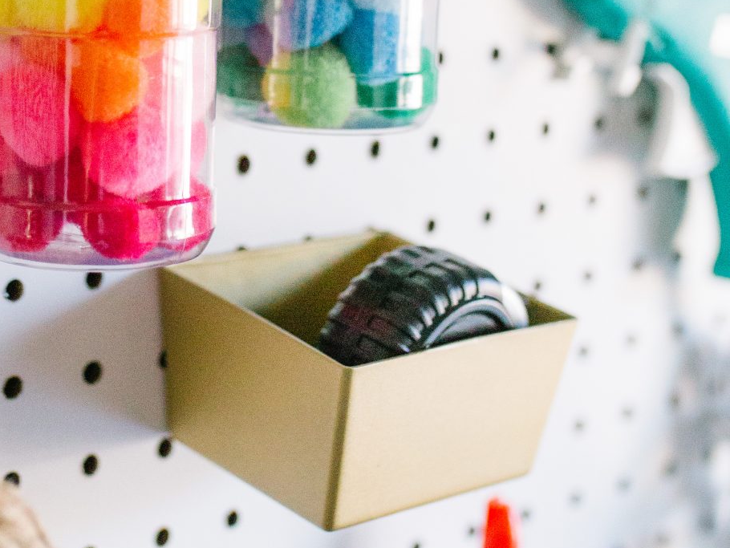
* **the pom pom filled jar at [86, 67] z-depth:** 41 centimeters
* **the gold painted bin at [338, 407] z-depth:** 44 centimeters
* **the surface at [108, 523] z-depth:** 49 centimeters
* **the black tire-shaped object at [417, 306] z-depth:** 46 centimeters
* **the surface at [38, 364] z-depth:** 48 centimeters
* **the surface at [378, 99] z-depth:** 45 centimeters
